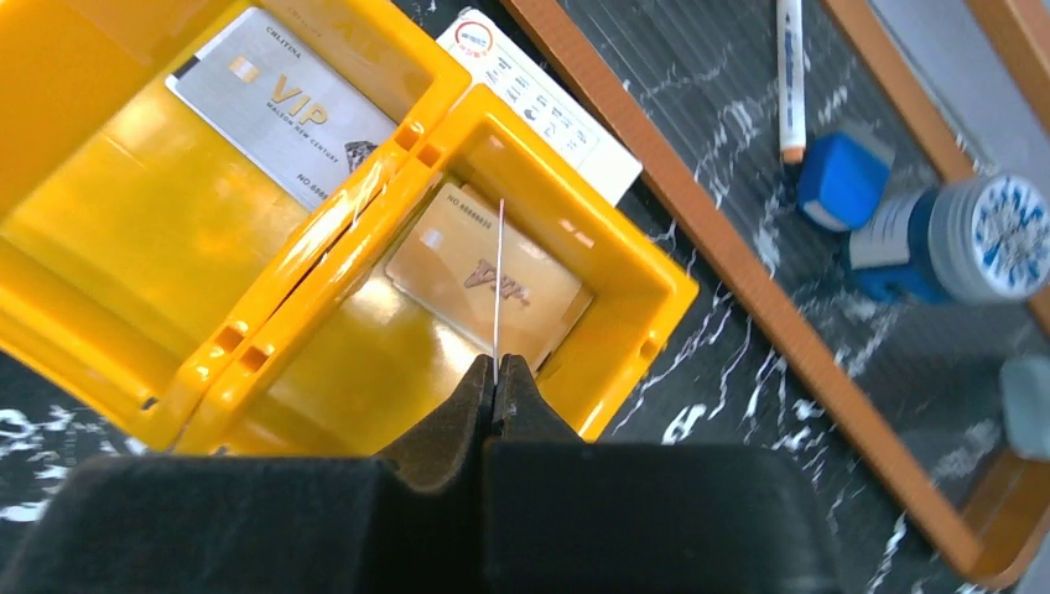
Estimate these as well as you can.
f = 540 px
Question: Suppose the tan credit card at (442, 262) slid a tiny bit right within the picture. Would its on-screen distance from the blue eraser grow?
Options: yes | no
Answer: no

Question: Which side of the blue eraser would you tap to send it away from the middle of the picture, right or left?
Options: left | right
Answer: left

